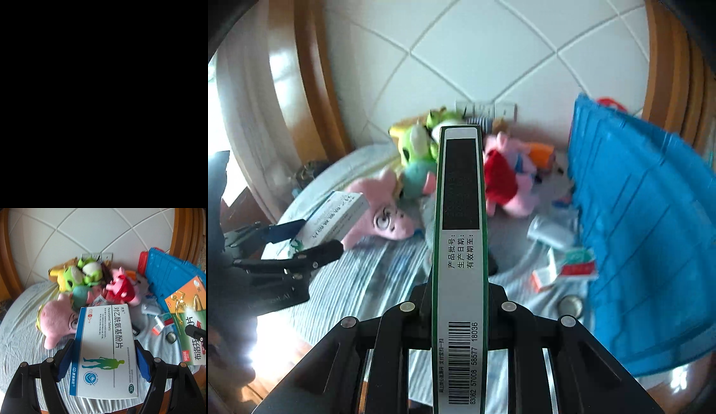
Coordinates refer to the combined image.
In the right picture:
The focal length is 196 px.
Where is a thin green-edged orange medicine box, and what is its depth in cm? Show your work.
Location: (459, 239)
Edge pixels: (432, 269), (487, 269)
Size in pixels = 487 - 432 = 55 px
Physical size: about 1.9 cm
Depth = focal length * physical size / size in pixels = 196 * 1.9 / 55 = 6.8 cm
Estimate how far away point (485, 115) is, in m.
0.754
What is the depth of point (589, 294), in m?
0.316
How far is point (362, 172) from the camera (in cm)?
71.6
